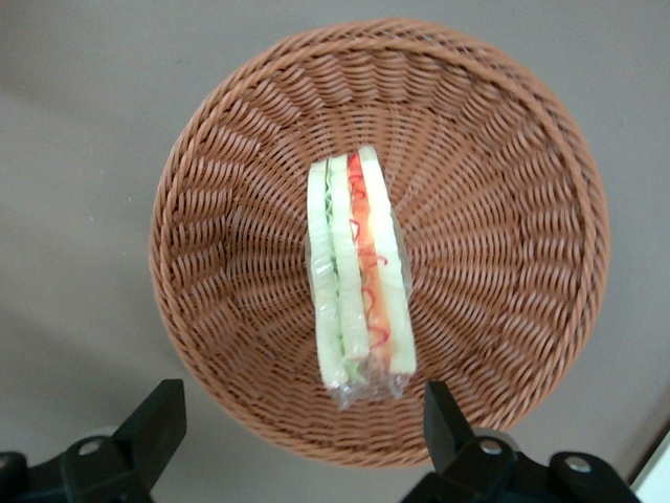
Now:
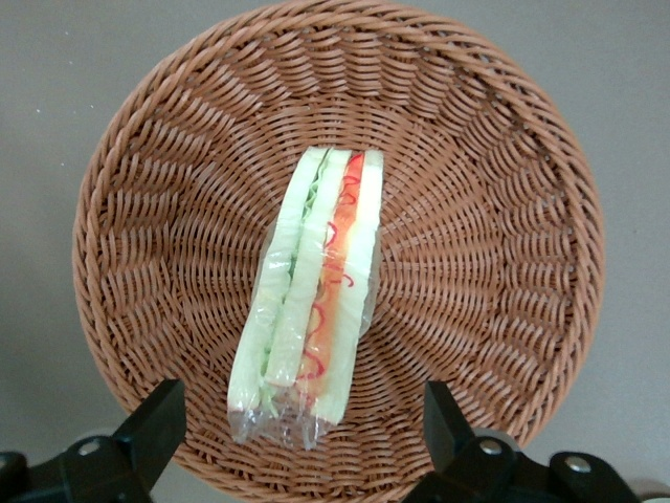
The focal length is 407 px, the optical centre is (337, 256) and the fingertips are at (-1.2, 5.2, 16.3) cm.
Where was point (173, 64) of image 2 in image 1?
[205, 110]
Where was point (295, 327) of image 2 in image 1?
[354, 311]
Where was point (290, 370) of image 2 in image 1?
[362, 343]
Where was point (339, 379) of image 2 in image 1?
[403, 338]
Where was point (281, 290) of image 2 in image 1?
[333, 287]
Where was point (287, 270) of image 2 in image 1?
[332, 270]
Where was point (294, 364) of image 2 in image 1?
[364, 338]
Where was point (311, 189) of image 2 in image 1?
[326, 199]
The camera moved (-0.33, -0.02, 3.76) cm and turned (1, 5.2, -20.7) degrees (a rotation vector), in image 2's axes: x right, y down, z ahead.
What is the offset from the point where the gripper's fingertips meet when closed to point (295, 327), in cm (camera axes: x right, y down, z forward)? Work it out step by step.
Match in image 1: (354, 311)
Lens distortion: small
Corrected for the turn = (354, 311) rotated by (-1, -5.2, 20.7) degrees = (296, 314)
Shift in y = 314 - 327 = -13 px
Pixels from centre = 314 - 256 = 58 px
Depth = (focal length · move down - pixels from centre · move ahead) / shift = (407 · (-0.02) - 58 · 3.76) / (-13) = (-8.14 - 218.08) / (-13) = -226.22 / (-13) = 17.4 cm
Right of the camera = (x - centre x) · depth / focal length = (295 - 337) · 17.4 / 407 = -1.8 cm
Down from the camera = (y - centre y) · depth / focal length = (327 - 256) · 17.4 / 407 = 3.0 cm
Offset = (right, down, depth) - fingertips = (-1.8, 3.0, 17.4) - (-1.2, 5.2, 16.3) = (-0.6, -2.2, 1.1) cm
Between the fingers? no
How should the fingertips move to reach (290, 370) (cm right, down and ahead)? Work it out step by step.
Match in image 1: (362, 343)
Lens distortion: small
Corrected for the turn = (362, 343) rotated by (-1, -5.2, 20.7) degrees = (292, 347)
Shift in y = 347 - 370 = -23 px
Pixels from centre = 347 - 256 = 91 px
Depth = (focal length · move down - pixels from centre · move ahead) / shift = (407 · (-0.02) - 91 · 3.76) / (-23) = (-8.14 - 342.16) / (-23) = -350.3 / (-23) = 15.2 cm
Right of the camera = (x - centre x) · depth / focal length = (290 - 337) · 15.2 / 407 = -1.8 cm
Down from the camera = (y - centre y) · depth / focal length = (370 - 256) · 15.2 / 407 = 4.3 cm
Offset = (right, down, depth) - fingertips = (-1.8, 4.3, 15.2) - (-1.2, 5.2, 16.3) = (-0.6, -0.9, -1.1) cm
Between the fingers? maybe
